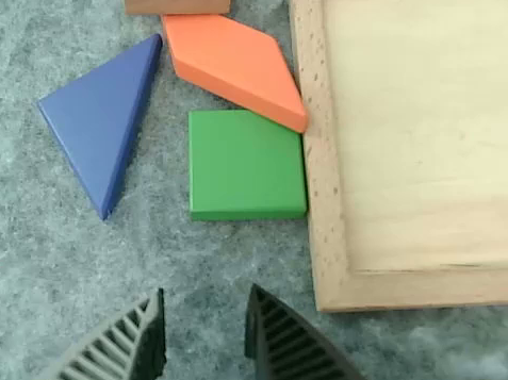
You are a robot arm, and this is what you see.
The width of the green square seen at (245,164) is 34 millimeters.
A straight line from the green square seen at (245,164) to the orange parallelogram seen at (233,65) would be 31 millimeters long.
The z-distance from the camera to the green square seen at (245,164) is 144 millimeters.
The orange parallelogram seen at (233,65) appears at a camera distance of 149 millimeters.
